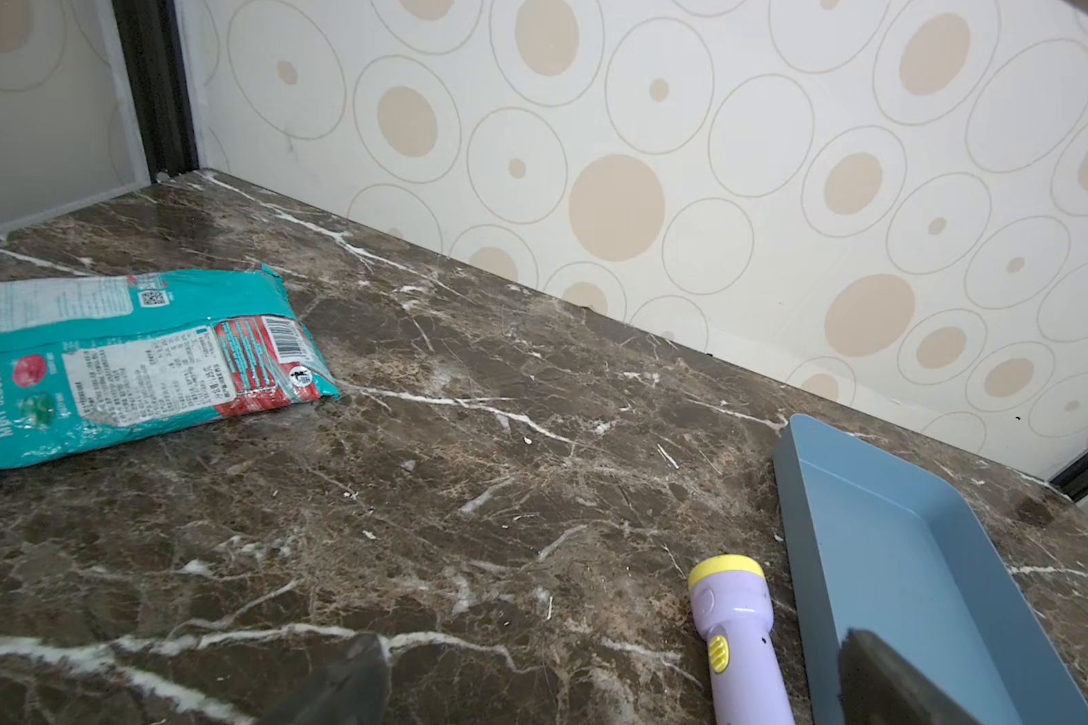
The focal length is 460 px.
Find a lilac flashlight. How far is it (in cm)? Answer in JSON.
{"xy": [727, 583], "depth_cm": 25.6}
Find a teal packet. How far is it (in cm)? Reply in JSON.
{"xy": [92, 360], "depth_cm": 23.2}
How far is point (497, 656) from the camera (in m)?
0.225
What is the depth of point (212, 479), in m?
0.236
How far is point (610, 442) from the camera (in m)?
0.371
